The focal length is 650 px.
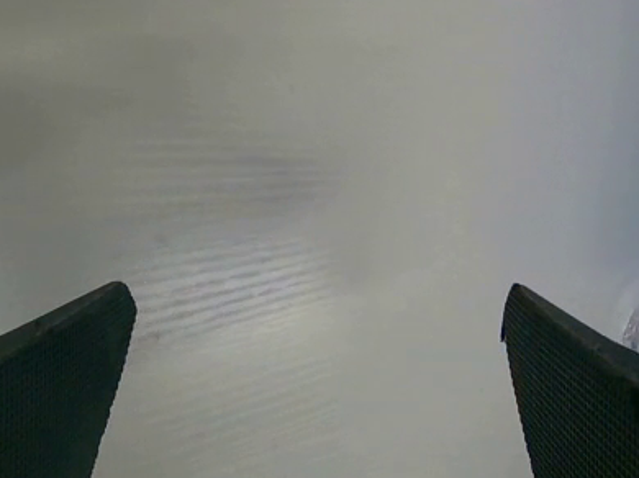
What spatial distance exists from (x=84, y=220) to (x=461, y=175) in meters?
0.165

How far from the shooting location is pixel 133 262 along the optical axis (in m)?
0.211

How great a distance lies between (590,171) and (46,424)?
31.7 cm

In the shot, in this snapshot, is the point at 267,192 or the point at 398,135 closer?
the point at 267,192

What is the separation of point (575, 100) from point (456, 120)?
87 mm

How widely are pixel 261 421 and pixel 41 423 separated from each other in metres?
0.165

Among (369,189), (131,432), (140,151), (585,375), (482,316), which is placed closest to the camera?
(585,375)

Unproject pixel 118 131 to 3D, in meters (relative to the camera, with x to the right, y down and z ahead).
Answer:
(-0.060, -0.032, 0.195)

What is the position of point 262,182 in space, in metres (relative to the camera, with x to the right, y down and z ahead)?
(-0.020, -0.020, 0.229)

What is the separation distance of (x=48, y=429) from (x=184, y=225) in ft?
0.376

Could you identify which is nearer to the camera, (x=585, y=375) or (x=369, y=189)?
(x=585, y=375)

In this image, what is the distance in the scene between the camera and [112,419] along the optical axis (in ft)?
0.735

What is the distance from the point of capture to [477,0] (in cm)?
26.2

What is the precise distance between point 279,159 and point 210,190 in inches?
1.11

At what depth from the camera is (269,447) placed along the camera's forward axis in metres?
0.272

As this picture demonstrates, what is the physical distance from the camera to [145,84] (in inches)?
7.67

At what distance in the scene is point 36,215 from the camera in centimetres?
18.9

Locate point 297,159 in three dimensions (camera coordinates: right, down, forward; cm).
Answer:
(-0.8, -2.9, 23.5)

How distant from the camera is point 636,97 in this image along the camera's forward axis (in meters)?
0.353

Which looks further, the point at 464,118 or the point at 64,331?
the point at 464,118

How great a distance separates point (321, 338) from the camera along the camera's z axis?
269mm

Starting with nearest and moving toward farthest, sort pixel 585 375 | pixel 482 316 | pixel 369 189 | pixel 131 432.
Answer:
pixel 585 375, pixel 131 432, pixel 369 189, pixel 482 316

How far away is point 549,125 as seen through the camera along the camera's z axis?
315 millimetres
